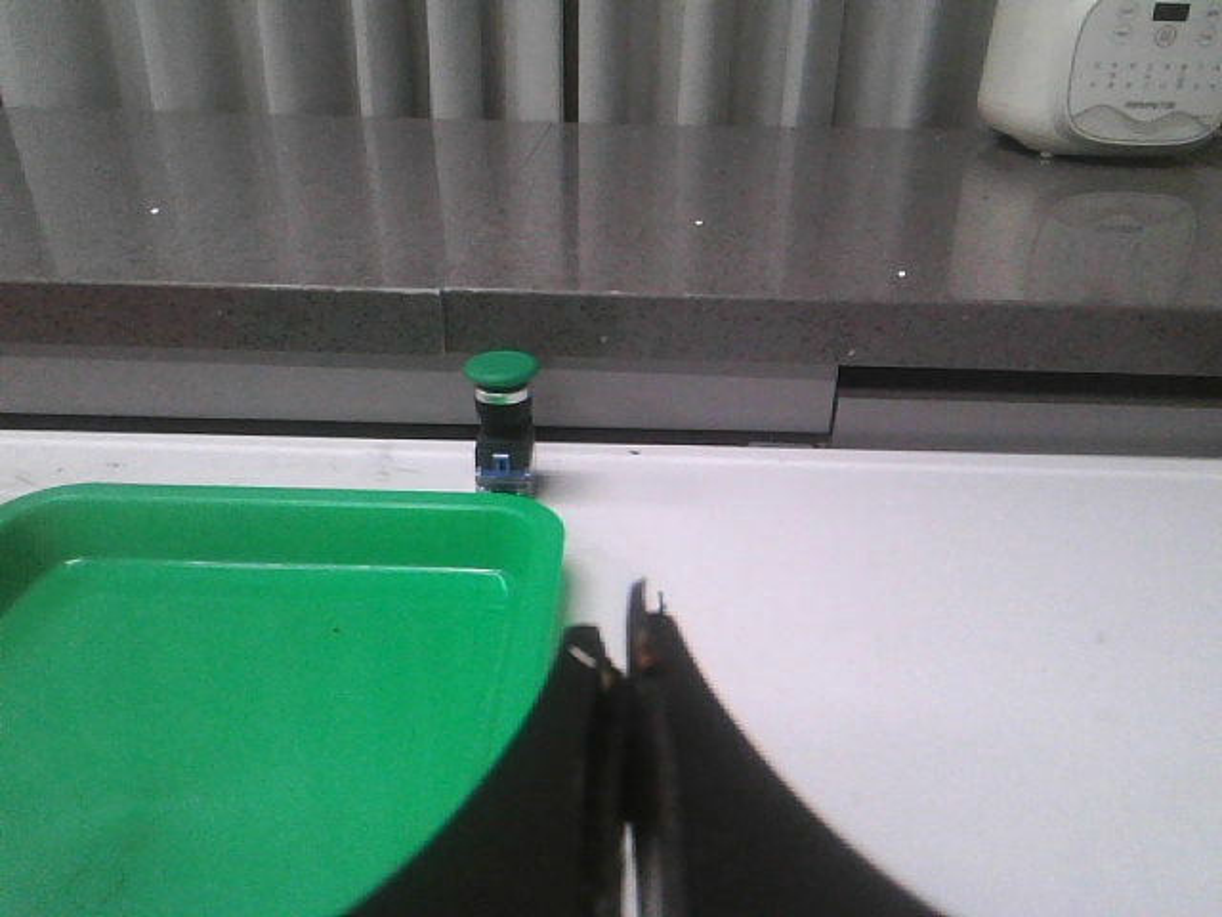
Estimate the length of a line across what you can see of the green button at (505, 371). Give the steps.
Actual size ≈ 3.6 cm
Opposite edges: (464, 371), (537, 371)
Size in the image = 537 − 464 = 73 px
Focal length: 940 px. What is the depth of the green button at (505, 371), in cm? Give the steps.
Distance = focal length × actual size ÷ size in the image = 940 × 3.6 ÷ 73 = 46.4 cm
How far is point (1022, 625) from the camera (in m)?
0.407
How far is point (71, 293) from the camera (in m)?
0.519
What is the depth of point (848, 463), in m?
0.538
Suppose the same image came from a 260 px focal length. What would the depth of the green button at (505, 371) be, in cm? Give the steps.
Distance = focal length × actual size ÷ size in the image = 260 × 3.6 ÷ 73 = 12.8 cm
